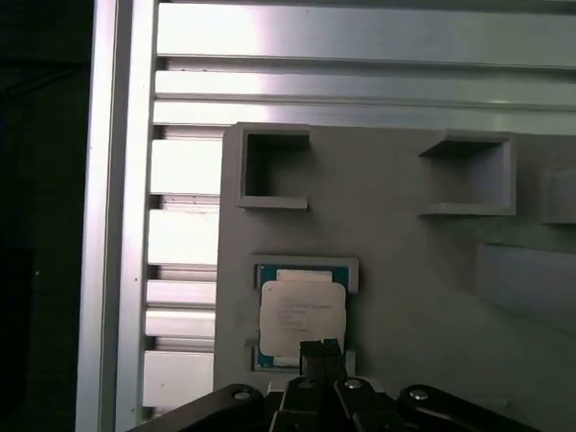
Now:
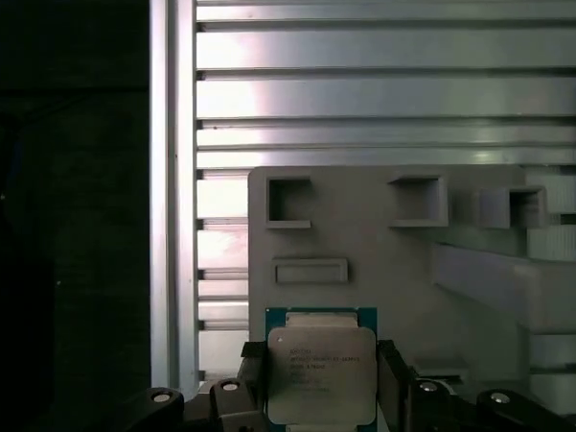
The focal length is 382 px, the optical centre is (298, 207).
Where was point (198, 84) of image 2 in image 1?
[162, 7]
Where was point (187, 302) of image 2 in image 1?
[131, 310]
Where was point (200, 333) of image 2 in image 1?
[147, 354]
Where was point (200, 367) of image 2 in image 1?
[145, 401]
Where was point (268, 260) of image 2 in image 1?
[246, 256]
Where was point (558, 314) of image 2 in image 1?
out of view
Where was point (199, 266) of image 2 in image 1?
[151, 260]
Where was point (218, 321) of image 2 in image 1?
[174, 337]
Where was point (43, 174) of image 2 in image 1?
[25, 155]
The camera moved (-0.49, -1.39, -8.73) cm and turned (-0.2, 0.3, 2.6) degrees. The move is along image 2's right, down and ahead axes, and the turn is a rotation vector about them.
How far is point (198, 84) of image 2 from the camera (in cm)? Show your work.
In image 1: (162, 7)
Lens distortion: small
Without the rotation = (162, 7) rotated by (0.2, -0.3, -2.6) degrees = (150, 11)
Parallax in y = 11 - 84 = -73 px
Pixels from centre = 11 - 207 = -196 px
Depth = (focal length · move down - pixels from centre · move ahead) / parallax = (382 · (-1.39) - (-196) · (-8.73)) / (-73) = (-530.98 - 1711.08) / (-73) = -2242.06 / (-73) = 30.7 cm
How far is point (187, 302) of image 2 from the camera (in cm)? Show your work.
In image 1: (131, 310)
Lens distortion: small
Without the rotation = (131, 310) rotated by (0.2, -0.3, -2.6) degrees = (134, 316)
Parallax in x = 134 - 187 = -53 px
Pixels from centre = 134 - 298 = -164 px
Depth = (focal length · move right - pixels from centre · move ahead) / parallax = (382 · (-0.49) - (-164) · (-8.73)) / (-53) = (-187.18 - 1431.72) / (-53) = -1618.9 / (-53) = 30.5 cm
